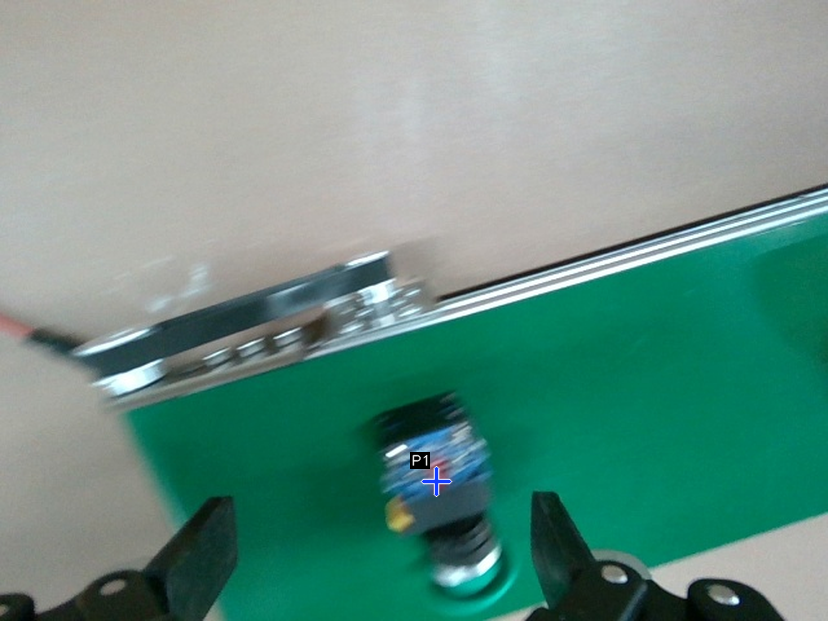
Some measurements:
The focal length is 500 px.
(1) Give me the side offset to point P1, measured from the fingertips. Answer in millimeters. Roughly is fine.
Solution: Right 18 mm
